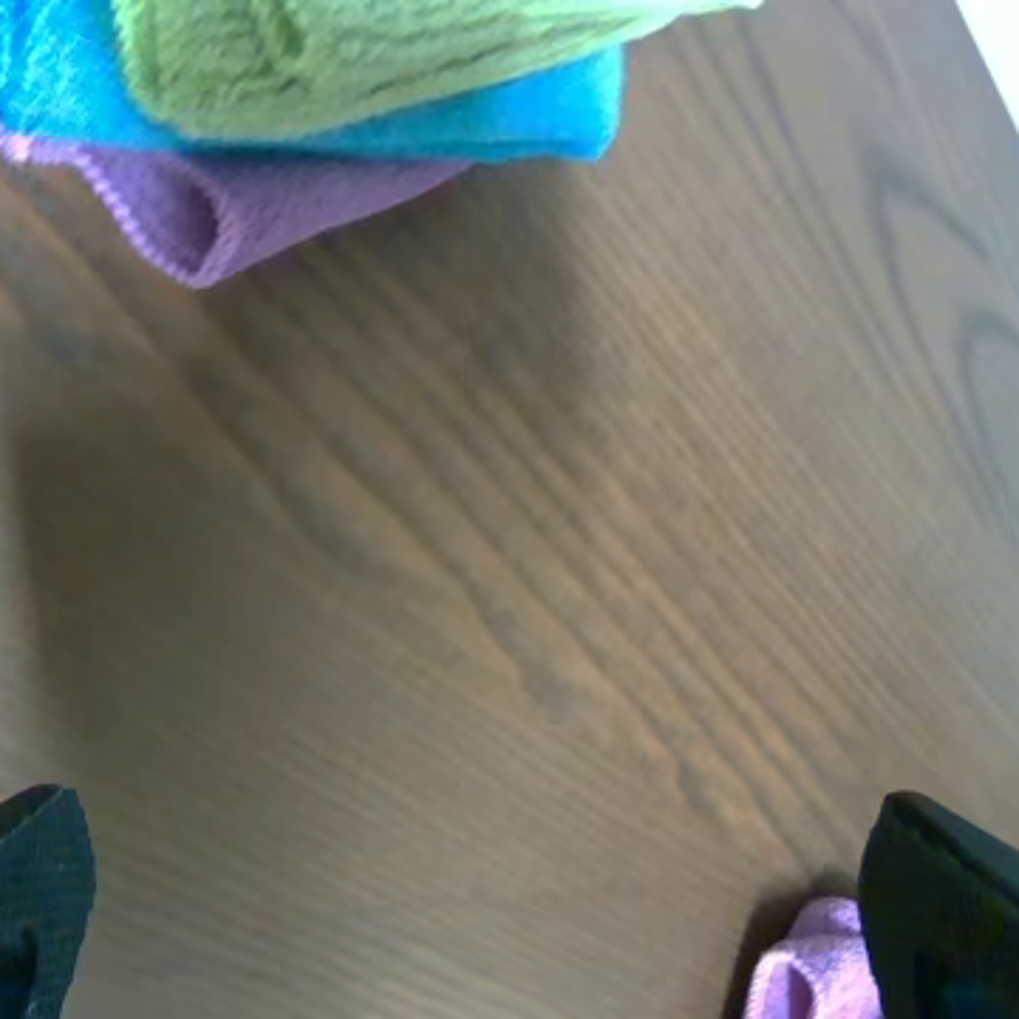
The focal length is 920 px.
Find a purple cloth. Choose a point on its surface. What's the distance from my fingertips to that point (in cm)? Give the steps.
Where the fingertips would meet: pixel (458, 837), depth ~ 9.5 cm
Purple cloth: pixel (213, 210), depth ~ 18.6 cm
Forward = object depth - fingertip depth = 18.6 - 9.5 = 9.1 cm
Right of the fingertips ~ -5.1 cm
Down from the fingertips ~ -9.5 cm
Total distance = sqrt(forward**2 + right**2 + down**2) = sqrt(9.1**2 + (-5.1)**2 + (-9.5)**2) = 14.1 cm
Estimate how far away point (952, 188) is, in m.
0.392
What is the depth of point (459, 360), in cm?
25.2
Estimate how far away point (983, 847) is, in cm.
7.8
